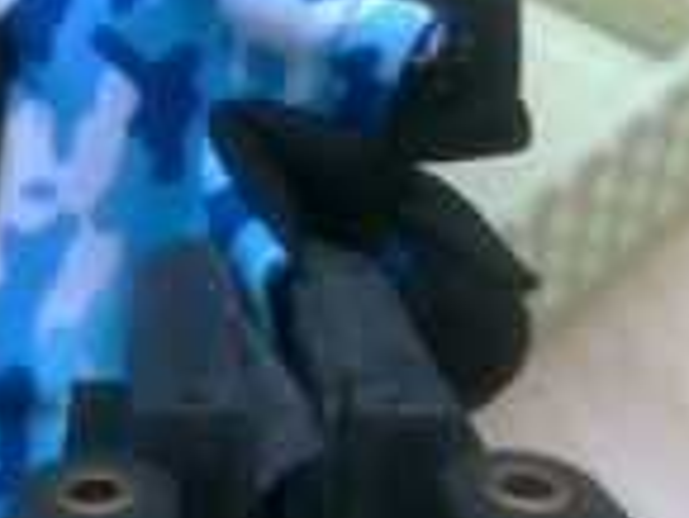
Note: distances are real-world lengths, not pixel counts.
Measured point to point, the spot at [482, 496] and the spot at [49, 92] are 8.6 centimeters apart.
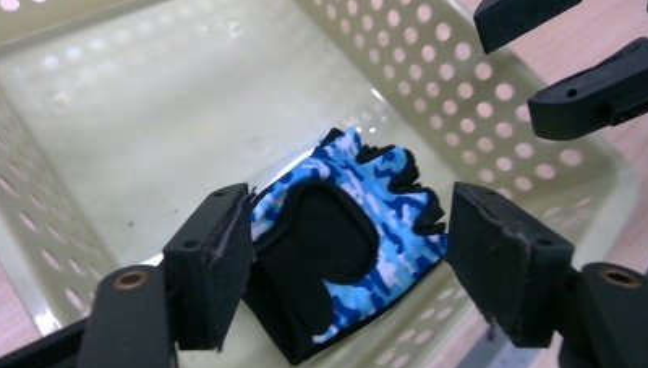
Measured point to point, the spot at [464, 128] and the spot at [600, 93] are 9.6 centimeters apart.
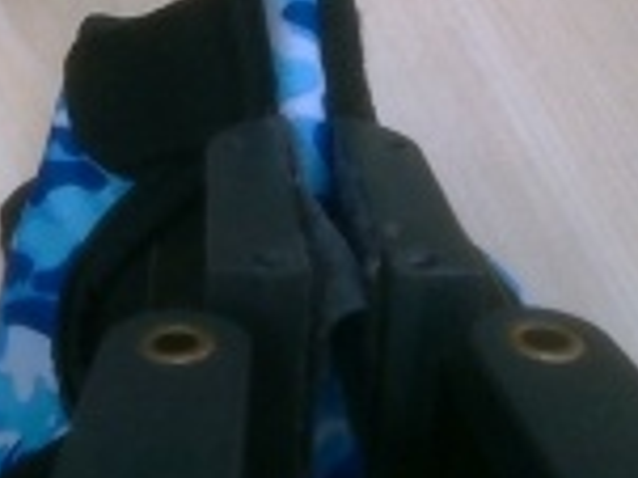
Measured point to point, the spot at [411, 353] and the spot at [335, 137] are 3.0 centimeters apart.
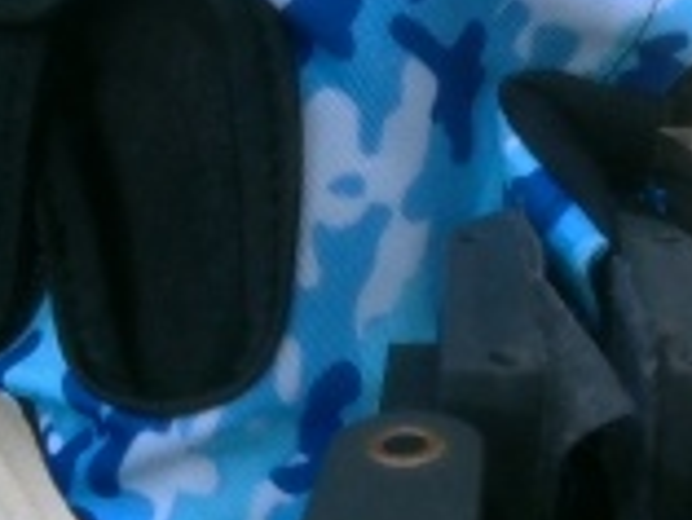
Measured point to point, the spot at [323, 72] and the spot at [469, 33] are 2.1 centimeters apart.
